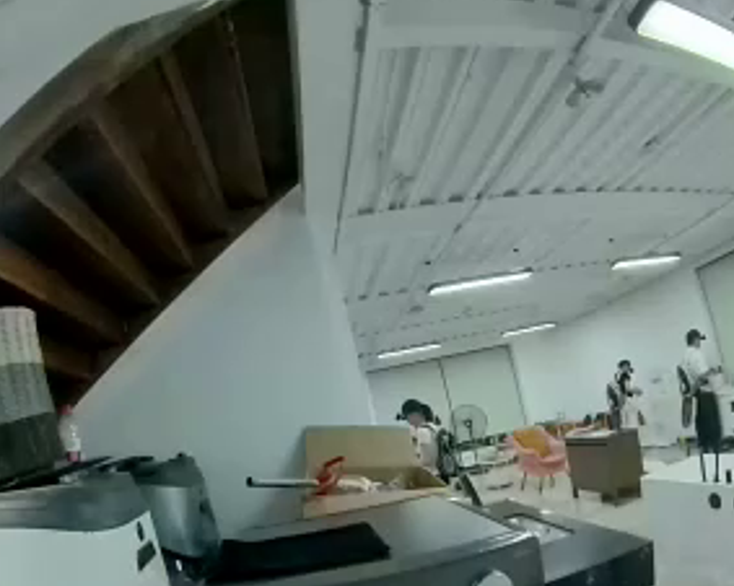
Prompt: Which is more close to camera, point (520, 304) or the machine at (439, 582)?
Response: It's the machine at (439, 582).

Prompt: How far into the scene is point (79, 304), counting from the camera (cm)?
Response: Its depth is about 144.4 cm.

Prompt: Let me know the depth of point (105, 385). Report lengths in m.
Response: Roughly 1.769 m from the viewpoint.

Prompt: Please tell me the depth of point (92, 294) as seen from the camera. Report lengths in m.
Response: About 1.593 m.

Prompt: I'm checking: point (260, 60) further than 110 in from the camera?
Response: no

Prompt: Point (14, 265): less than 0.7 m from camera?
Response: no

